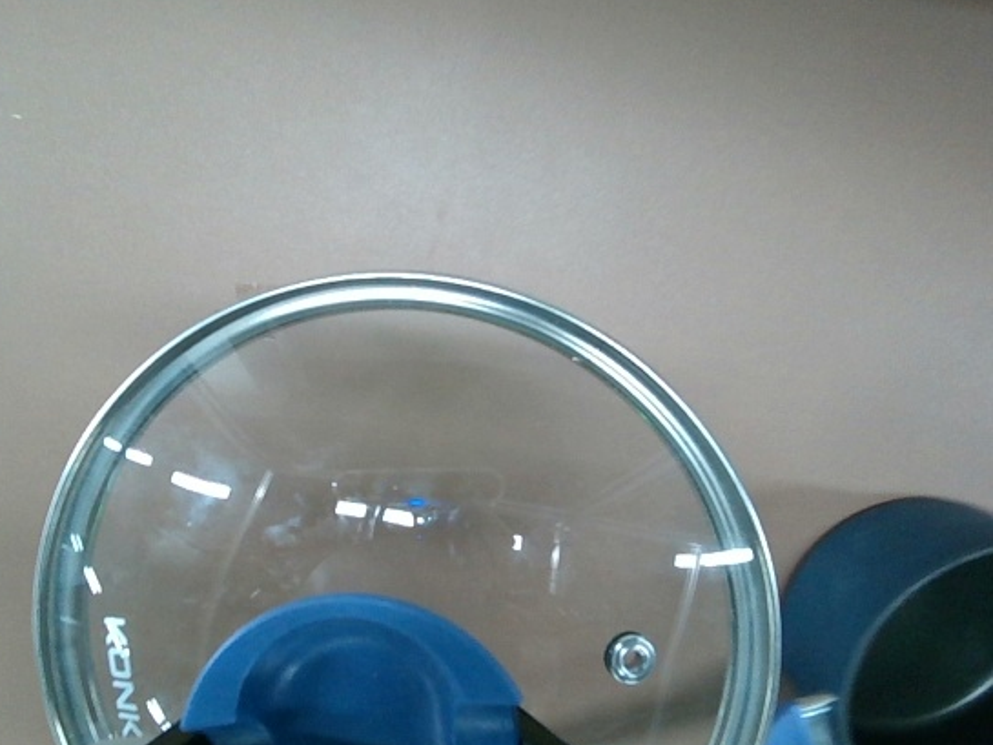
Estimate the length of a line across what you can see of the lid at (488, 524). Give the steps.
Real span ≈ 16.6 cm
Endpoints: (54, 503), (762, 538)
Span in pixels = √((762 − 54)² + (538 − 503)²) = 709 px
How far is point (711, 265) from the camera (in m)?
0.39
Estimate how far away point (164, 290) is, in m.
0.39
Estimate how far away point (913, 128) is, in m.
0.37
